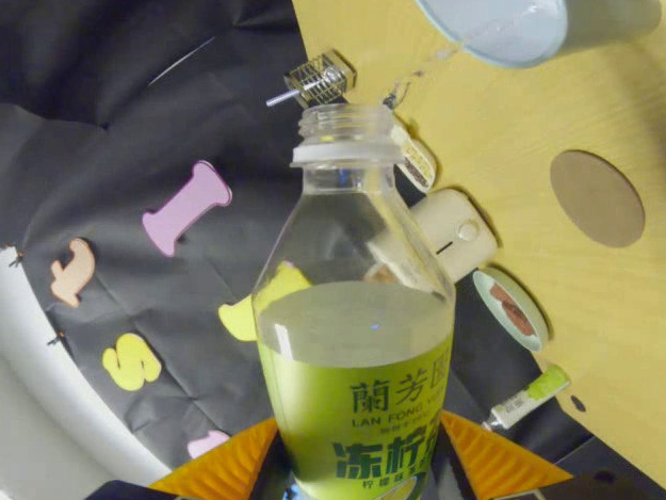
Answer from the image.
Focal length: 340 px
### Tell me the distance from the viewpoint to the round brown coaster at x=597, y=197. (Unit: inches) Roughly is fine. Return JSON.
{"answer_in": 10}

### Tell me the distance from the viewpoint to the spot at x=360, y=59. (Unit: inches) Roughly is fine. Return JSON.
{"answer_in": 21}

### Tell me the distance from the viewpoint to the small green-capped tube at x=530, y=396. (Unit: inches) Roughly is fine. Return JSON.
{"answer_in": 20}

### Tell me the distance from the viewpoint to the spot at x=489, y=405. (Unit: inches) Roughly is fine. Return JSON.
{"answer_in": 29}

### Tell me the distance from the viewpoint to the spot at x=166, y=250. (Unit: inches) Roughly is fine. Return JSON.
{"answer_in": 35}

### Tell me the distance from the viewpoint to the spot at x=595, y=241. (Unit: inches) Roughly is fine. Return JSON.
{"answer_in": 12}

